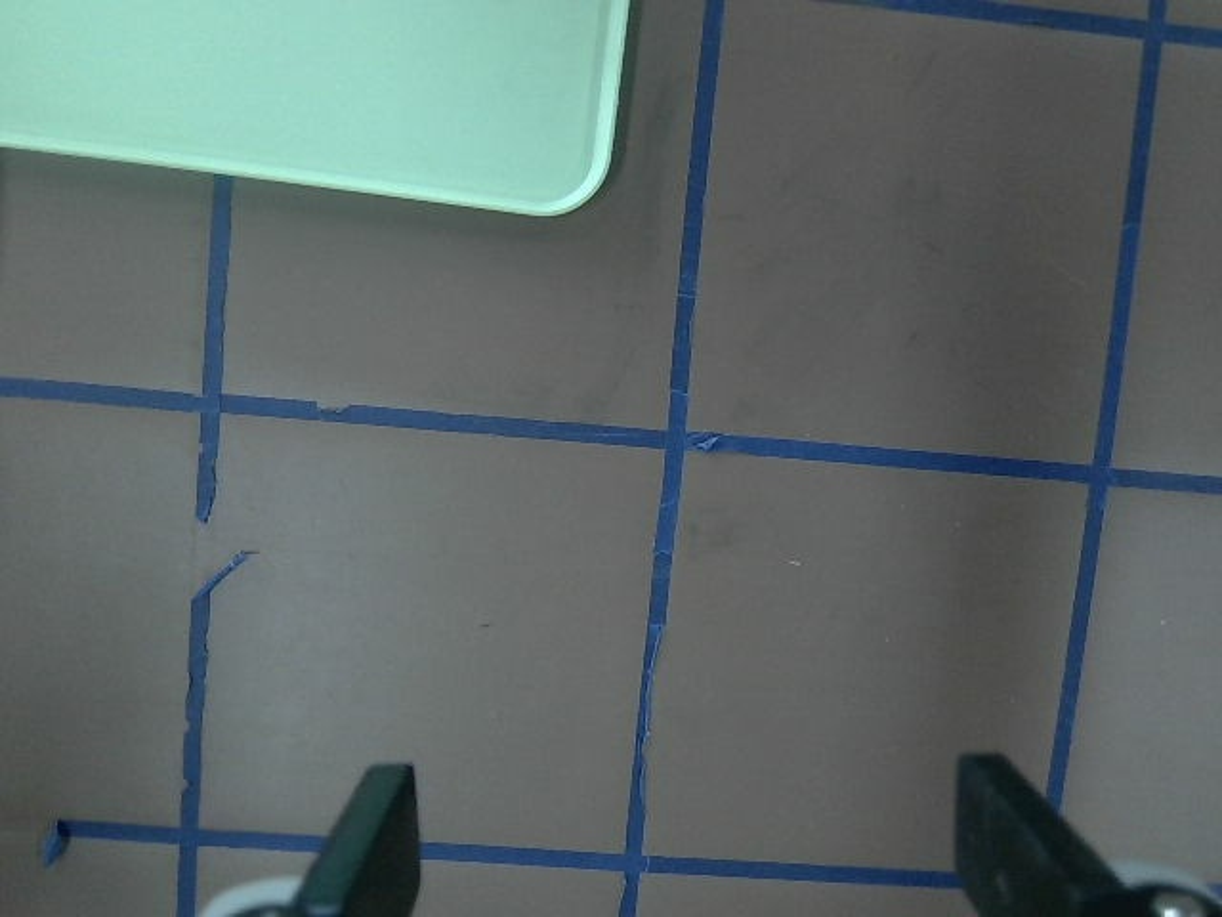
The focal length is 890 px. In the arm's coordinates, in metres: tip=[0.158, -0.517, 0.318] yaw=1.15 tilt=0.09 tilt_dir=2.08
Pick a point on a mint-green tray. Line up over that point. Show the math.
Mint-green tray: pixel (478, 104)
Spot straight below the gripper: (610, 553)
Offset right in the picture ~ -0.061 m
Offset up in the picture ~ 0.232 m
Picture right, in the arm's axes = (cos(yaw), sin(yaw)) = (cos(1.15), sin(1.15)) = (0.408, 0.913)
Picture up, in the arm's axes = (-sin(yaw), cos(yaw)) = (-0.913, 0.408)
Move = offset right * picture right + offset up * picture up = -0.061 * (0.408, 0.913) + 0.232 * (-0.913, 0.408) = (-0.237, 0.039) m
Target = tip + move = (0.158, -0.517) + (-0.237, 0.039) = (-0.079, -0.478) m
Distance to move = sqrt((-0.237)**2 + 0.039**2) = 0.240 m
Already lined up (within 0.02 m)? 0.240 >= 0.02, so no
